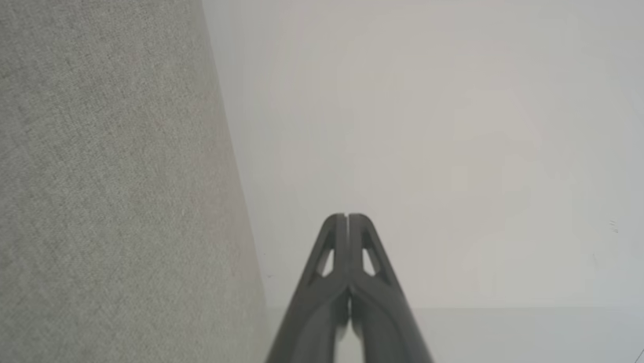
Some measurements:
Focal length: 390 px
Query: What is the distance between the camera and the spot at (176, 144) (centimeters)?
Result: The spot at (176, 144) has a depth from the camera of 29.6 cm.
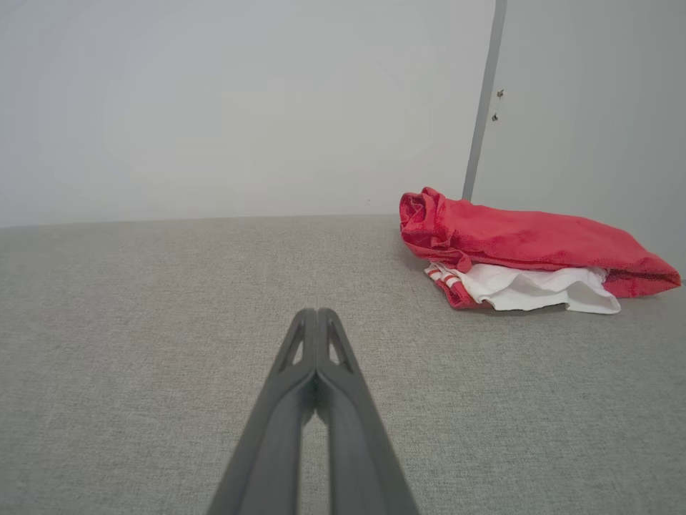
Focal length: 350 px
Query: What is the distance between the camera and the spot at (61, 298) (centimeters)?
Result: The spot at (61, 298) has a depth from the camera of 28.8 cm.
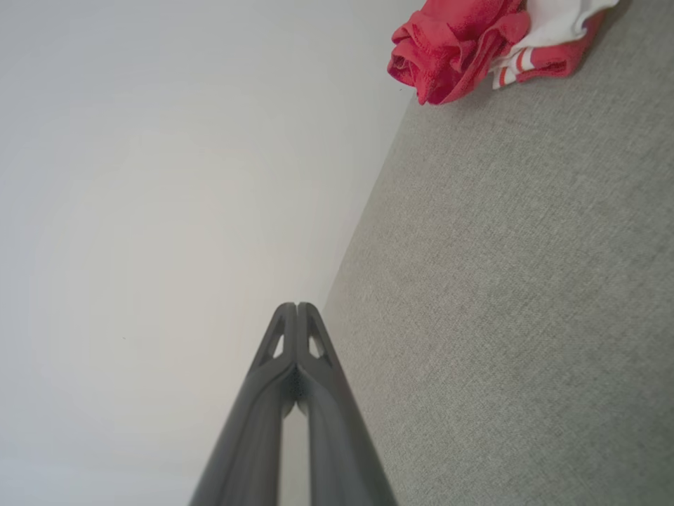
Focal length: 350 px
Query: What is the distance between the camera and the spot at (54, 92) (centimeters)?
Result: The spot at (54, 92) has a depth from the camera of 43.1 cm.
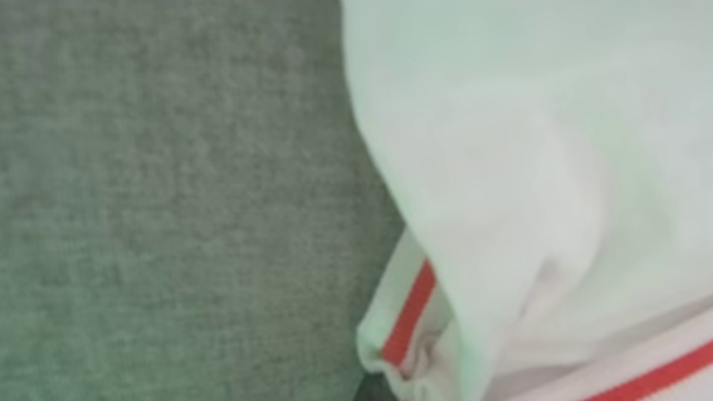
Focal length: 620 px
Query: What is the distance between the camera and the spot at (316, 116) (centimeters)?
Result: The spot at (316, 116) has a depth from the camera of 8.3 cm.
